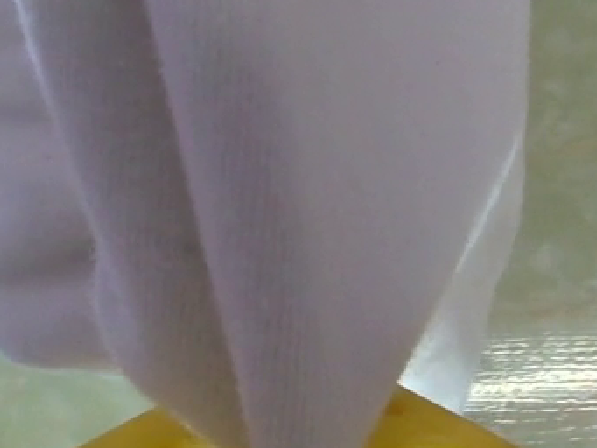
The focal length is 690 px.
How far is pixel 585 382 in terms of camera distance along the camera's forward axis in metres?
0.357

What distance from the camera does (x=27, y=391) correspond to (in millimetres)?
394

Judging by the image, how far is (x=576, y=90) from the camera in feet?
1.069

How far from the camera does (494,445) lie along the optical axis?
73 mm

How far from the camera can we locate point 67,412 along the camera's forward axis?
394 mm

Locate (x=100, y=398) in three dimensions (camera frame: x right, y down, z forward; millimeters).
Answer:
(-110, 95, 390)

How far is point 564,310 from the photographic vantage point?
1.149 feet

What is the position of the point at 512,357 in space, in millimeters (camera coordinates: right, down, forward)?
(108, 67, 358)

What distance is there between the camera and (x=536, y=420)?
0.364 metres

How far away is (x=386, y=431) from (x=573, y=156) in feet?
0.953

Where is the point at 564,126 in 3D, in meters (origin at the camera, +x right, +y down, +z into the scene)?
(0.129, -0.047, 0.330)

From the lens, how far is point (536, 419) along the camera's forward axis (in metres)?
0.364

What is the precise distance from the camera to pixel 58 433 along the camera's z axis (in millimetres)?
398
